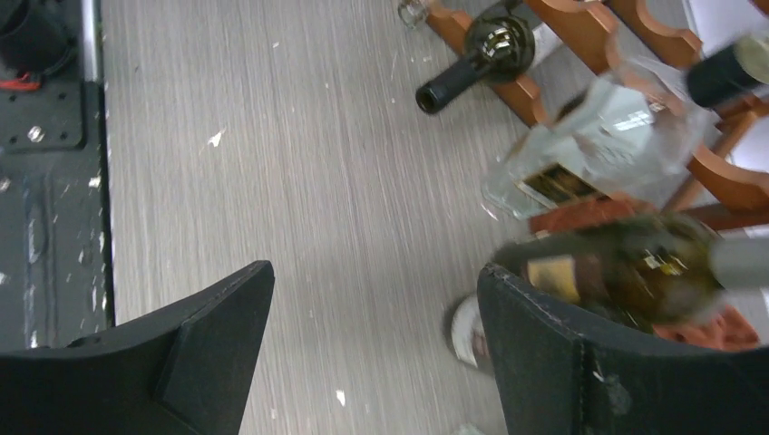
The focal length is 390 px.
Query: To start with the leftmost of the two items in the image, which should the arm pick up, the dark bottle @ (498,58) or the wine bottle @ (620,138)?
Result: The dark bottle
Query: If you scanned the image starting at its left edge, which would you reach last, the wine bottle @ (620,138) or the dark bottle @ (498,58)?
Result: The wine bottle
